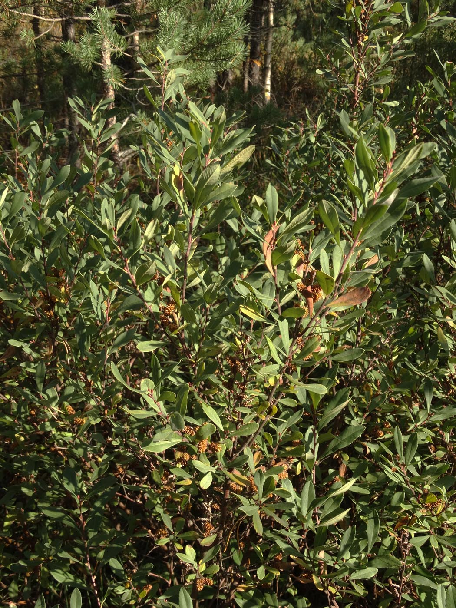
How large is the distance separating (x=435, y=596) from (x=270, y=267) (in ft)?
2.80

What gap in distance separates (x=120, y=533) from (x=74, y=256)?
807 mm

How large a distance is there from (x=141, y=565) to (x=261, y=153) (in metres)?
5.07

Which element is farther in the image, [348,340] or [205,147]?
[348,340]

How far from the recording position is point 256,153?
19.4 feet

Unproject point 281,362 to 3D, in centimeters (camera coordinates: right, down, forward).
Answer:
(10, 12, 100)

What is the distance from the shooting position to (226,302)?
117cm

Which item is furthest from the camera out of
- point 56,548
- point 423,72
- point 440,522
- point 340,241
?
point 423,72

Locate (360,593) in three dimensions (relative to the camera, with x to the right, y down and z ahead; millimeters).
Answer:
(286, 627, 1103)

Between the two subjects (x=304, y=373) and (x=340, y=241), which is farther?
(x=304, y=373)

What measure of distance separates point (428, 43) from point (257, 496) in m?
9.22

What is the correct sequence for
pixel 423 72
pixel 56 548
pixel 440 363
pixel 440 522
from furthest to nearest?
pixel 423 72
pixel 440 363
pixel 56 548
pixel 440 522

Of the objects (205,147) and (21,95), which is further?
(21,95)

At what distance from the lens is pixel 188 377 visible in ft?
5.55

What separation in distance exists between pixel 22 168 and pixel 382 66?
1.44 m

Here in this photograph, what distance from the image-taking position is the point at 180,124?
1152 millimetres

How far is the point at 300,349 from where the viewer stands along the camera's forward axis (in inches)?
42.0

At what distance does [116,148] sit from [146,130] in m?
3.29

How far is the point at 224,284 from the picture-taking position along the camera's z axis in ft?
3.69

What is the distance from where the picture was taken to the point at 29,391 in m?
1.51

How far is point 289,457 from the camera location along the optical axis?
1279 millimetres

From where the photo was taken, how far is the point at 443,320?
46.9 inches

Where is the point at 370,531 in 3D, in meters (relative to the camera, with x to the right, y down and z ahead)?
(0.32, 0.51, 1.13)
